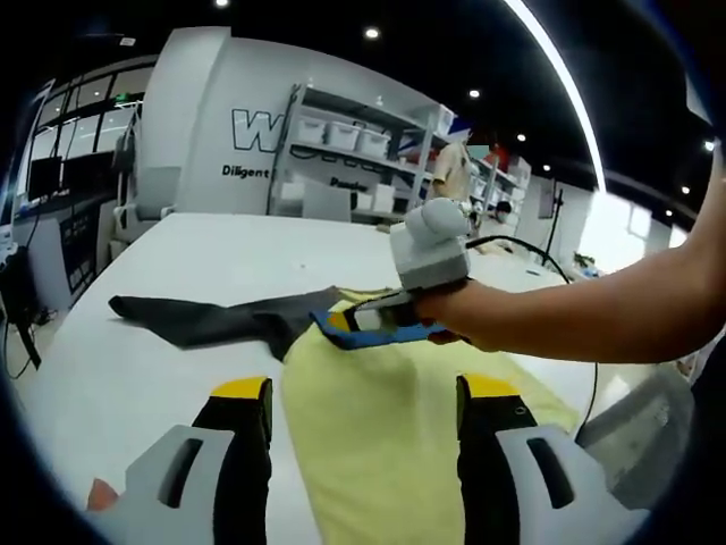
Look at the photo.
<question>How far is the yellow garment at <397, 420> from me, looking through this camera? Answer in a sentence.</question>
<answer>The z-distance from the camera to the yellow garment at <397, 420> is 20.7 cm.</answer>
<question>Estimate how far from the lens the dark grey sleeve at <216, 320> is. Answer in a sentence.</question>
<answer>Relative to the camera, the dark grey sleeve at <216, 320> sits at a depth of 25.4 cm.</answer>
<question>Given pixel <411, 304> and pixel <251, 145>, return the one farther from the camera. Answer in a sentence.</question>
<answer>Measured from the camera, the farther of pixel <411, 304> and pixel <251, 145> is pixel <251, 145>.</answer>
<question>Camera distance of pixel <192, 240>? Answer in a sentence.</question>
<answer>Measured from the camera, pixel <192, 240> is 53.4 cm away.</answer>
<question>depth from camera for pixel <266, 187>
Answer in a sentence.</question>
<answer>Pixel <266, 187> sits 235.8 cm from the camera.</answer>
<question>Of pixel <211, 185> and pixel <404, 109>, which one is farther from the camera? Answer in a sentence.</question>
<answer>Of pixel <404, 109> and pixel <211, 185>, the one sitting further away is pixel <404, 109>.</answer>
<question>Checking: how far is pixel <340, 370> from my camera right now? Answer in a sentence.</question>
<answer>Along the camera's viewing axis, pixel <340, 370> is 26.1 cm out.</answer>
